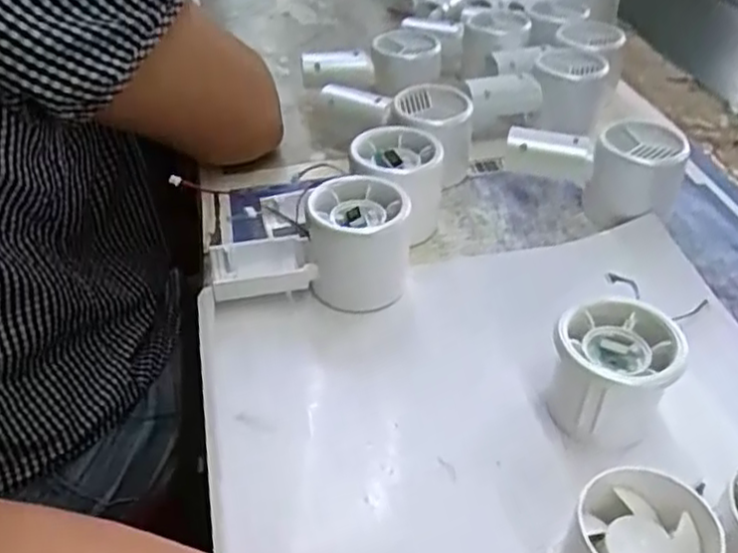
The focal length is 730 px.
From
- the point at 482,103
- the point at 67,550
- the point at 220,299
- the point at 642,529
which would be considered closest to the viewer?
the point at 67,550

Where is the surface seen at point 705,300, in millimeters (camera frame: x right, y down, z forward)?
(192, 14, 414)

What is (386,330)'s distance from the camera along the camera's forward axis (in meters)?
0.410

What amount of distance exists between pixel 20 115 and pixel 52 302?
0.484 feet

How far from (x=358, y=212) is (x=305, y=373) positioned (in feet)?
0.317

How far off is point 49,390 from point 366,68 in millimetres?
345

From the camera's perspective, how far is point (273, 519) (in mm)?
324

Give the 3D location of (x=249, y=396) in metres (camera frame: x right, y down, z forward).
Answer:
(-0.061, 0.061, 0.372)

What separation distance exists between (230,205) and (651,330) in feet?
0.922

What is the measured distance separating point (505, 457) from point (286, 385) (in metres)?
0.116

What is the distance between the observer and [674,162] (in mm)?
453

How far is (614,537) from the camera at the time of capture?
26.9 centimetres

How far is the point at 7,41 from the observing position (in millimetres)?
343

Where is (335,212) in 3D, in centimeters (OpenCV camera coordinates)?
(-1.9, -3.6, 41.1)

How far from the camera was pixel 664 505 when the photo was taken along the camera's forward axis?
0.277 meters

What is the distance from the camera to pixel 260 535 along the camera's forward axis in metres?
0.319

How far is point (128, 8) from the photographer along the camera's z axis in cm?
37.9

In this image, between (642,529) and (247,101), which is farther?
(247,101)

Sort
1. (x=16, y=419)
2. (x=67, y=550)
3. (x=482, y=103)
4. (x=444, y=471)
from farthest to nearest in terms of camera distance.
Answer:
(x=482, y=103) → (x=16, y=419) → (x=444, y=471) → (x=67, y=550)

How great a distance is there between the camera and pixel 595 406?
1.079 ft

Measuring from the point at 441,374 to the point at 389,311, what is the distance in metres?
0.055

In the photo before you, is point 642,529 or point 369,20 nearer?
point 642,529

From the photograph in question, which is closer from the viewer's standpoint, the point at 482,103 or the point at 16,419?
the point at 16,419
